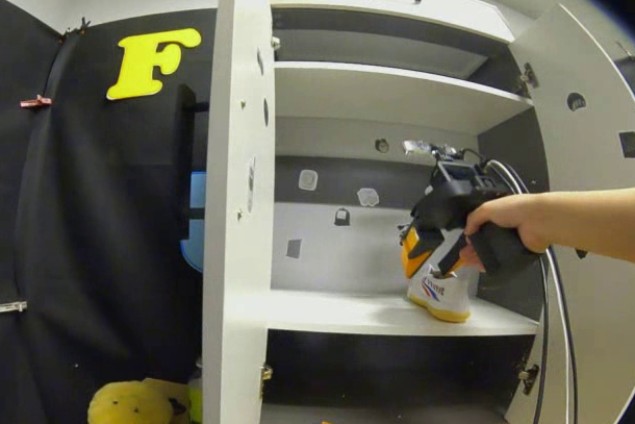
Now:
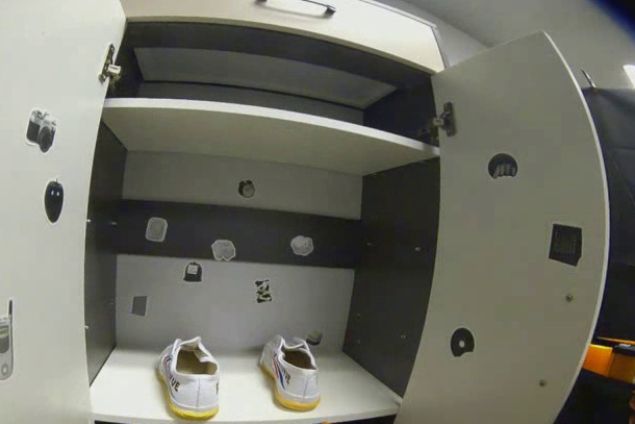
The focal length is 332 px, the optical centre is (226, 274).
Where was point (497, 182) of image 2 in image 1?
[576, 113]
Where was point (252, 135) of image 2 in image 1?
[384, 94]
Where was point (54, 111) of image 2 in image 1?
[258, 51]
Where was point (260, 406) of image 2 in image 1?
[417, 321]
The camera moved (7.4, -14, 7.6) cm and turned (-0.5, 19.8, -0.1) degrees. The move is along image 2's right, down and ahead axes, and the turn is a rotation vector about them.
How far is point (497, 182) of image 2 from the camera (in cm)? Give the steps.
Same point in image 1: (576, 113)
Lens distortion: too large to triangulate
Estimated depth ~ 28.9 cm
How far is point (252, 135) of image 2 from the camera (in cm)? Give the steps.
Same point in image 1: (384, 94)
Lens distortion: too large to triangulate
Estimated depth ~ 47.9 cm
